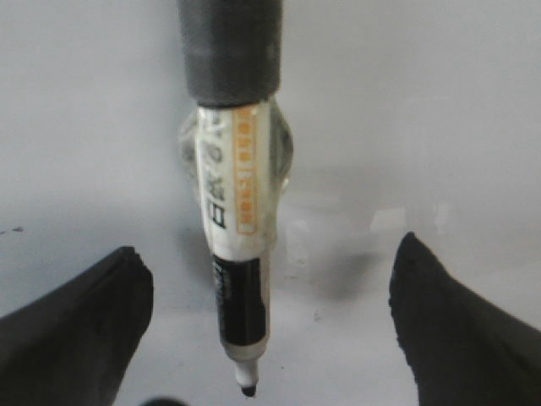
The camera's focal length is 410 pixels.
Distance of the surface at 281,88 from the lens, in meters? ~0.111 meters
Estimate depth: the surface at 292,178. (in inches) ~4.9 inches
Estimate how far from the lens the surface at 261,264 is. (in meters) ~0.106 meters
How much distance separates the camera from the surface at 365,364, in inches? ~6.8 inches
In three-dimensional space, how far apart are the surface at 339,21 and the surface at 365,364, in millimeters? ~137 millimeters
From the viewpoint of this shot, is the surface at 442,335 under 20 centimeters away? yes
